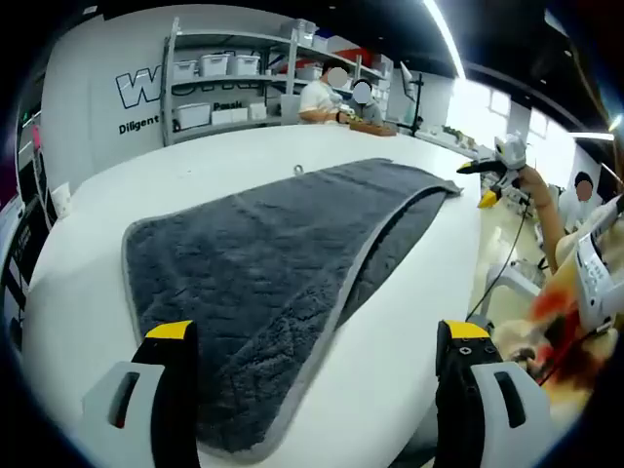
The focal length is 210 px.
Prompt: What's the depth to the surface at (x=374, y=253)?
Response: The surface at (x=374, y=253) lies at roughly 22.9 centimetres from the camera.

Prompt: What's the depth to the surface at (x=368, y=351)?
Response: The surface at (x=368, y=351) lies at roughly 14.2 centimetres from the camera.

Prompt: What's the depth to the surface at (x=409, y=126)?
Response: The surface at (x=409, y=126) lies at roughly 179.6 centimetres from the camera.

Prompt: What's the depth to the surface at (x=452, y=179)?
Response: The surface at (x=452, y=179) lies at roughly 59.3 centimetres from the camera.

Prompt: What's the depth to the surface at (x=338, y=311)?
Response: The surface at (x=338, y=311) lies at roughly 15.9 centimetres from the camera.

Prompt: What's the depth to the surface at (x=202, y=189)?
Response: The surface at (x=202, y=189) lies at roughly 35.2 centimetres from the camera.

